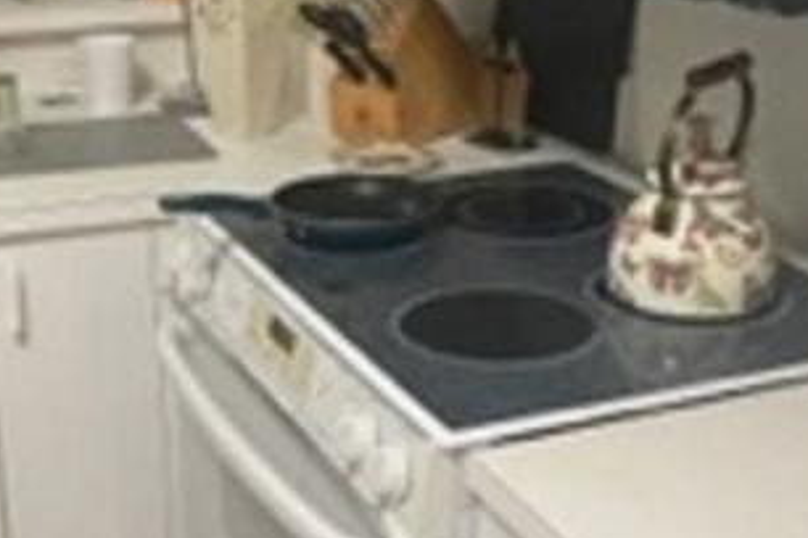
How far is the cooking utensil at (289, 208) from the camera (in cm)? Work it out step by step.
Opposite edges: (161, 209), (442, 209)
Physical span ≈ 32.7 cm
Span in the image = 442 - 161 = 281 px
Focal length ≈ 1520 px
Distance from the camera = focal length · physical span / span in the image = 1520 · 32.7 / 281 = 176.9 cm
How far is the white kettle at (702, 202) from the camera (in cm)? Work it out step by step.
Opposite edges: (691, 65), (720, 321)
Physical span ≈ 25.5 cm
Span in the image = √((720 - 691)² + (321 - 65)²) = 258 px
Distance from the camera = focal length · physical span / span in the image = 1520 · 25.5 / 258 = 150.2 cm
